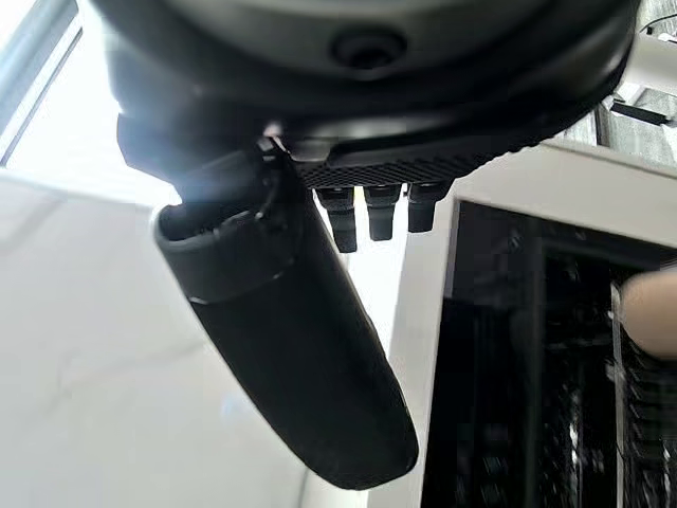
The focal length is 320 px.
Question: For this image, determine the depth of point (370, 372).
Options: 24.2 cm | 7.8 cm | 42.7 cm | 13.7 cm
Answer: 7.8 cm

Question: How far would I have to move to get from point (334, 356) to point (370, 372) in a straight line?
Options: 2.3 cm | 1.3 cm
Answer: 1.3 cm

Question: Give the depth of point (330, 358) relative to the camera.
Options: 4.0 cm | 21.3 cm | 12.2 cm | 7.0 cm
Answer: 7.0 cm

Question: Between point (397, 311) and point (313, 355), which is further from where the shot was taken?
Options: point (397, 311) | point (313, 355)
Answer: point (397, 311)

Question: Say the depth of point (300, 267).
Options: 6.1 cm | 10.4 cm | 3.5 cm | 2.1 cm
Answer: 6.1 cm

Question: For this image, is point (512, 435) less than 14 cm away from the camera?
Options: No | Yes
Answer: No

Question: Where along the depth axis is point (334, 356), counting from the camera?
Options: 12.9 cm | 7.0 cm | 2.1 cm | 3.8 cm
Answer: 7.0 cm

